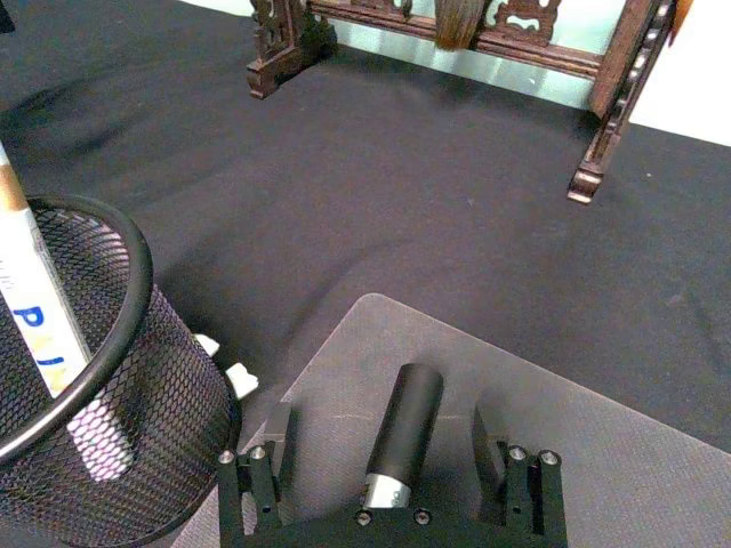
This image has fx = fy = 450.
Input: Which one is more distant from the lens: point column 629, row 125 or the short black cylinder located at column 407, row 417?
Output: Point column 629, row 125 is deeper.
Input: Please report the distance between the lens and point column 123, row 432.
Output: I'd estimate 12.1 centimetres.
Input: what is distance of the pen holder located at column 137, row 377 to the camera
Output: Around 11.8 centimetres.
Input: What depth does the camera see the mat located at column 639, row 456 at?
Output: Around 17.0 centimetres.
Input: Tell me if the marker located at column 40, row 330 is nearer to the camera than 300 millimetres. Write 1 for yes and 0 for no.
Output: 1
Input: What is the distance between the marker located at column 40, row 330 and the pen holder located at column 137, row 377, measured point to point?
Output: 4.4 centimetres or so.
